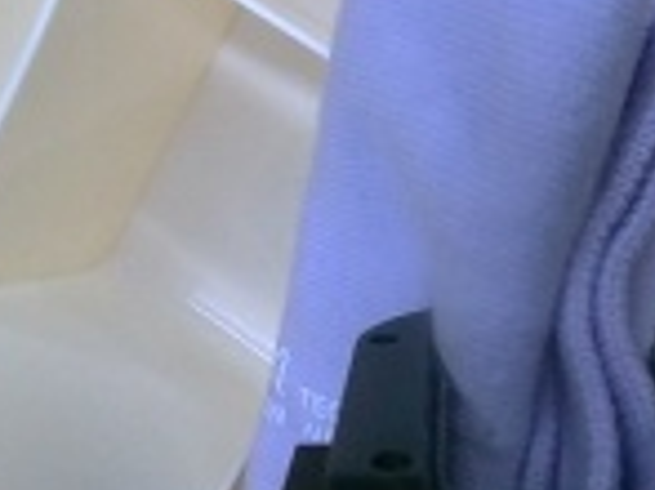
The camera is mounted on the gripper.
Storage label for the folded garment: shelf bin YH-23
- What's nearer the camera in this picture, point (95,220) or the purple cloth at pixel (536,247)?
- The purple cloth at pixel (536,247)
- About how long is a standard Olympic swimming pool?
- A standard Olympic swimming pool is 50 metres long.
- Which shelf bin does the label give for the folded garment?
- The label gives shelf bin YH-23.
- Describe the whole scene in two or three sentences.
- A close, blurry view shows light purple fabric hanging in folds, with some small white printing on it. A black gripper part with round holes is at the bottom, in front of the fabric. On the left are smooth cream and beige surfaces with a few bright white lines.
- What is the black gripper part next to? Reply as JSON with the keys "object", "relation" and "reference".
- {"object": "black gripper part", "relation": "next to", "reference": "purple fabric"}
